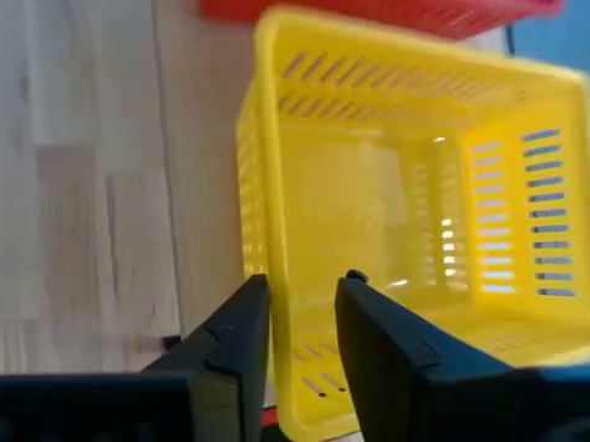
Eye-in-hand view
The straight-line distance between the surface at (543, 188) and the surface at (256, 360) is 22.2 cm.
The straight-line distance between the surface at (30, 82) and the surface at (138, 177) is 9.7 cm.
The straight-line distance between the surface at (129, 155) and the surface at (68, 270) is 9.3 cm.
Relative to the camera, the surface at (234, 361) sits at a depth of 6.0 cm.
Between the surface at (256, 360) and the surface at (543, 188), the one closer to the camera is the surface at (256, 360).
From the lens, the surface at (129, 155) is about 28.7 cm away.
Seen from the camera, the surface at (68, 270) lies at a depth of 26.3 cm.
